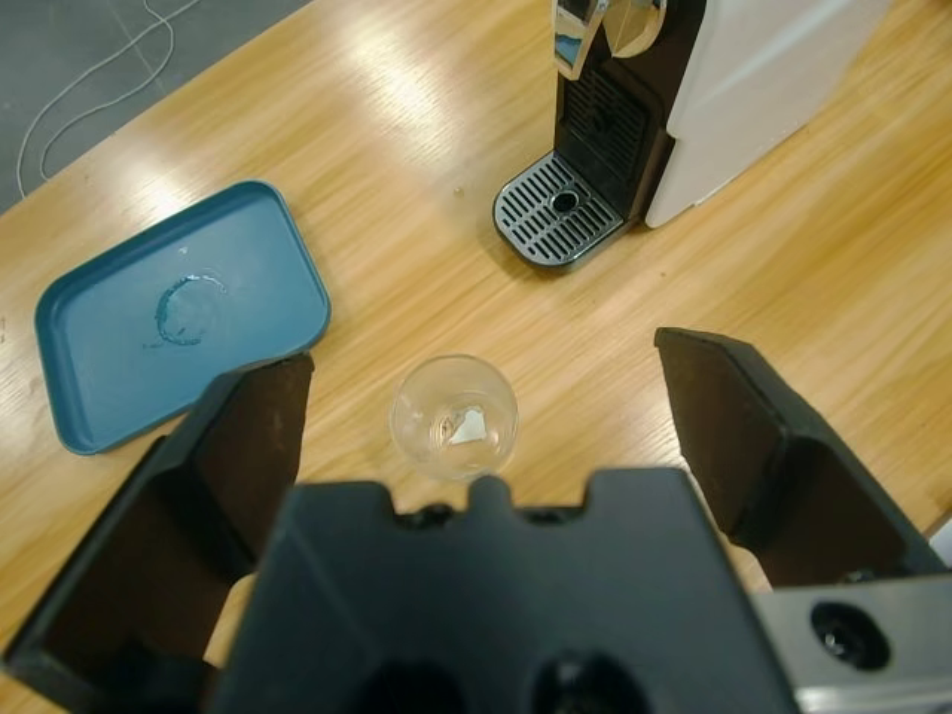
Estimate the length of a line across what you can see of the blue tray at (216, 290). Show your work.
Real size ≈ 23.9 cm
Opposite edges: (46, 381), (304, 248)
Size in the image = sqrt((304 - 46)^2 + (381 - 248)^2) = 290 px
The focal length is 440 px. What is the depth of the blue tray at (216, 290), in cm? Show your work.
Depth = focal length * real size / size in the image = 440 * 23.9 / 290 = 36.3 cm
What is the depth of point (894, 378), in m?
0.303
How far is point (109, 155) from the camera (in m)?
0.419
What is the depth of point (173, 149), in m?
0.413
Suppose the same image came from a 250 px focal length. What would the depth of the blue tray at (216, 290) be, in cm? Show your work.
Depth = focal length * real size / size in the image = 250 * 23.9 / 290 = 20.6 cm
